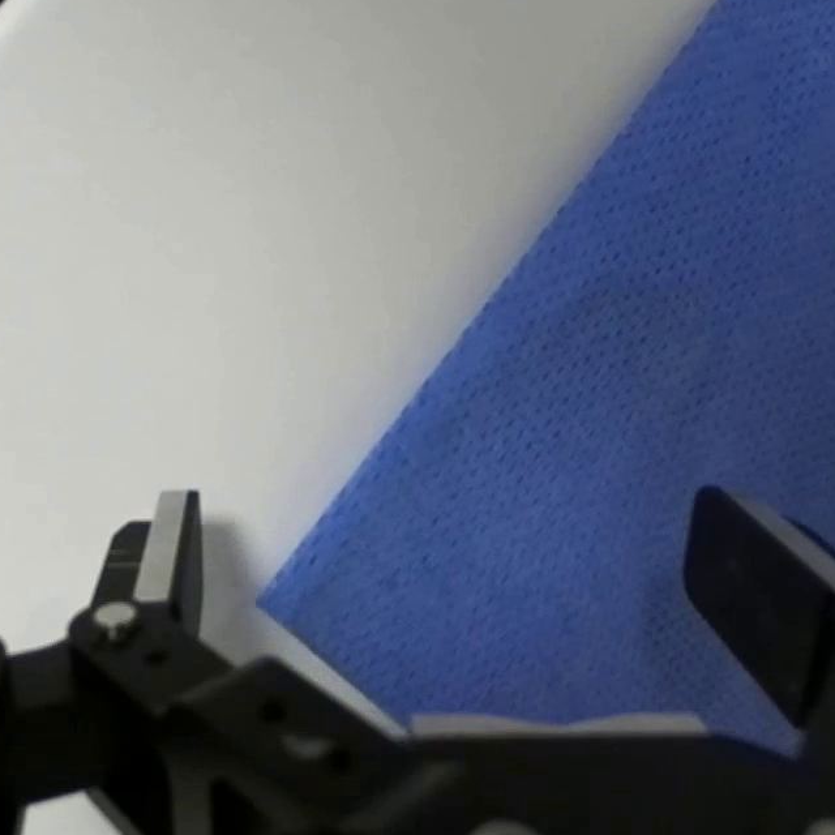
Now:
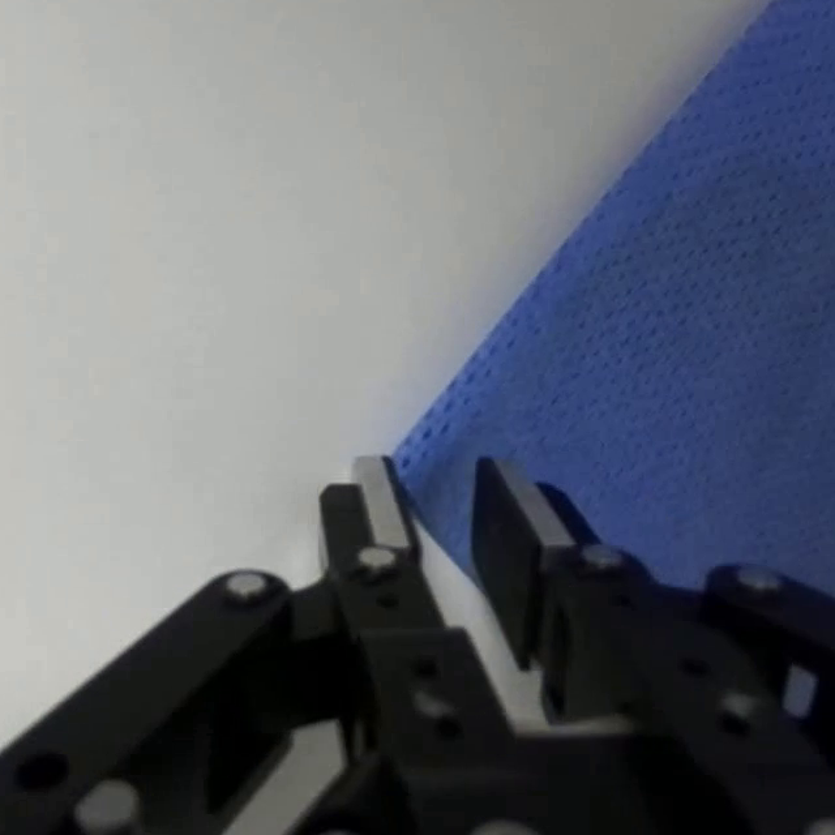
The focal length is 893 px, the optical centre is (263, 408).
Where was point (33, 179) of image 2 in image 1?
[81, 337]
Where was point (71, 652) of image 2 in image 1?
hidden
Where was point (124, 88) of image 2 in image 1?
[155, 251]
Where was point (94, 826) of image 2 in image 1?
on the gripper
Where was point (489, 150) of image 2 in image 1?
[473, 266]
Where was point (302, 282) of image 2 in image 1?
[315, 399]
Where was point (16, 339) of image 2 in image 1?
[72, 475]
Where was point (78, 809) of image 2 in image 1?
on the gripper
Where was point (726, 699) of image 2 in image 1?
on the gripper
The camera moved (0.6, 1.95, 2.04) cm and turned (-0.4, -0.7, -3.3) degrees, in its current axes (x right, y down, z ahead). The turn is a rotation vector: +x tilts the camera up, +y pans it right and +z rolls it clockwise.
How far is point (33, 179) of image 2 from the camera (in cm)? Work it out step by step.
Same point in image 1: (81, 337)
Lens distortion: small
Without the rotation = (81, 337) rotated by (0.4, 0.7, 3.3) degrees = (97, 321)
Parallax in y = 321 − 179 = 142 px
Pixels from centre = 321 − 408 = -87 px
Depth = (focal length × move down − pixels from centre × move ahead) / parallax = (893 × 1.95 − (-87) × 2.04) / 142 = (1741.35 − (-177.48)) / 142 = 1918.83 / 142 = 13.5 cm
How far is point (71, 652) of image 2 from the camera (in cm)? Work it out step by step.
Same point in image 1: hidden, so can't triangulate
Estimated depth ≈ 15.2 cm
